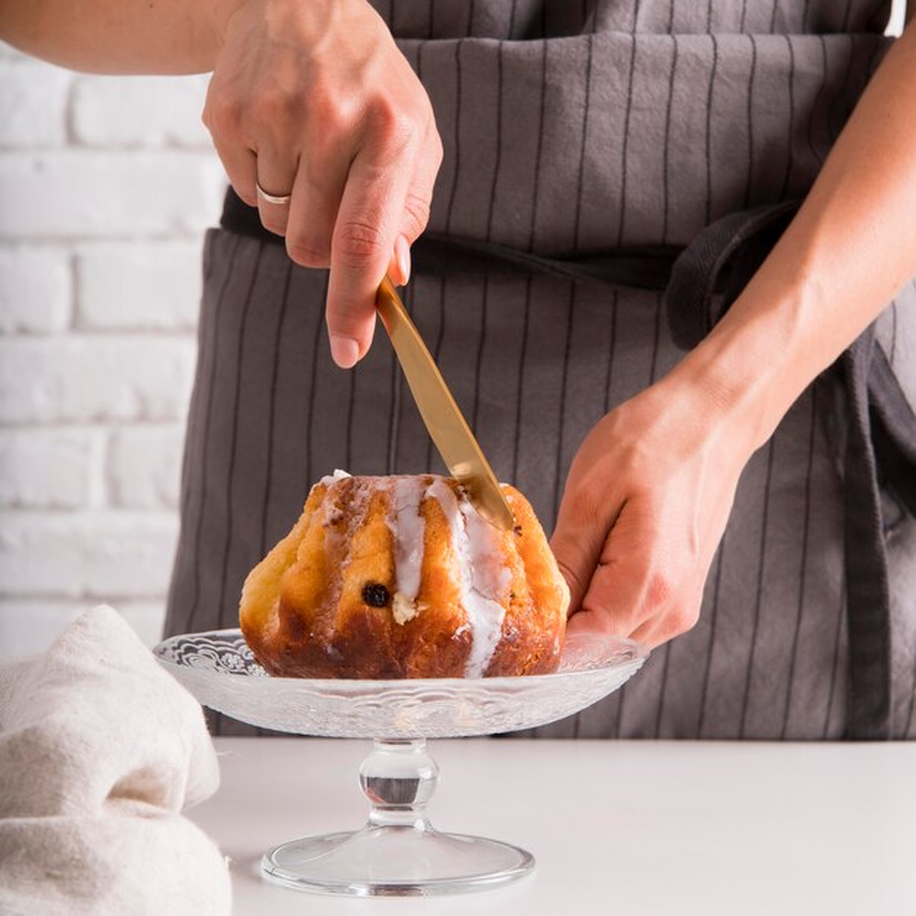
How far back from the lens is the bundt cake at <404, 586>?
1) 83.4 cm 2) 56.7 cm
1
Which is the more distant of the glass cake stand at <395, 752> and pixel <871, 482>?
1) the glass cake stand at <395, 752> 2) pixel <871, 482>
2
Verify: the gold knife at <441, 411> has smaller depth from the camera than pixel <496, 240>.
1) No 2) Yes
2
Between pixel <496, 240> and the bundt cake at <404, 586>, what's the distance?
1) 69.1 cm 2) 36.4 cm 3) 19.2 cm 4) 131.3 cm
2
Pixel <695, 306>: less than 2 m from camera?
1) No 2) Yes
2
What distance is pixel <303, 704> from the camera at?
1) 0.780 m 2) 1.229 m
1
